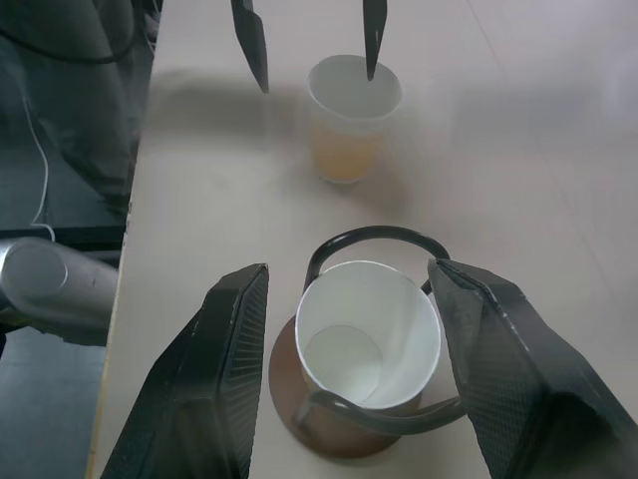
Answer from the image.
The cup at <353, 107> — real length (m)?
The overall length of the cup at <353, 107> works out to 0.099 meters.
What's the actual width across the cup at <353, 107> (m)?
The estimated width of the cup at <353, 107> is 0.056 meters.
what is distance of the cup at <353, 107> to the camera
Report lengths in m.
The z-distance from the camera to the cup at <353, 107> is 0.306 meters.
